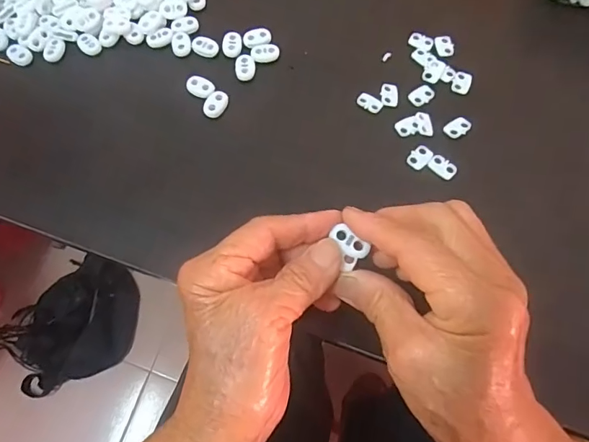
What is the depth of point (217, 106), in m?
0.34
